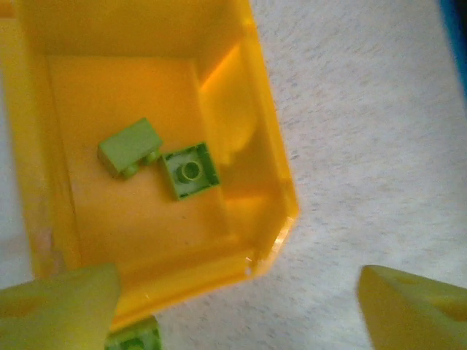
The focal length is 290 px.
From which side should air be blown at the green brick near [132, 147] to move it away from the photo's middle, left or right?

Right

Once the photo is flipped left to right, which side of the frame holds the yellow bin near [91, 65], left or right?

Right

